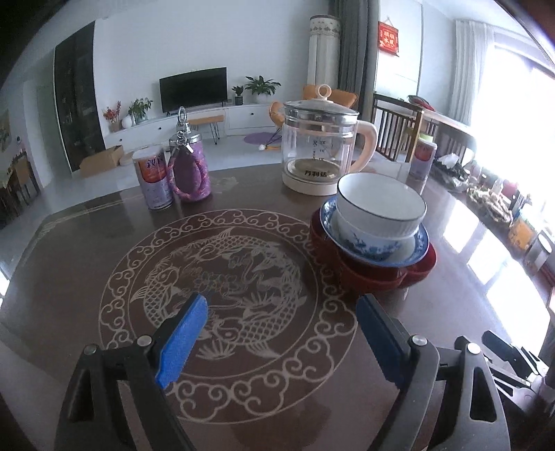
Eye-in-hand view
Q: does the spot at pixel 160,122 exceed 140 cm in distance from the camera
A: yes
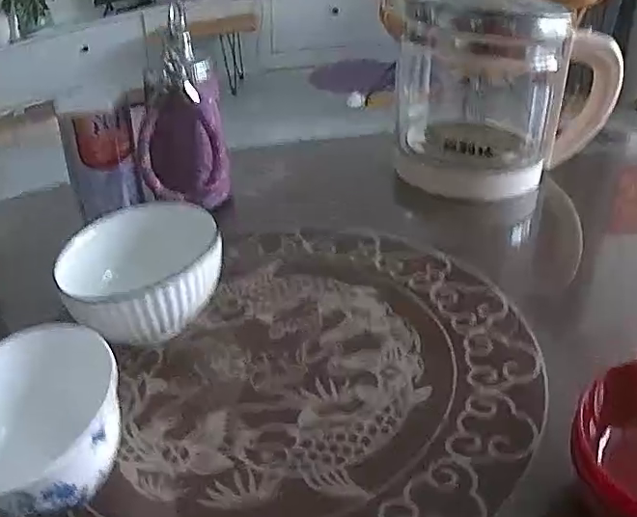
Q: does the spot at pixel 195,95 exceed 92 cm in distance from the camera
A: no
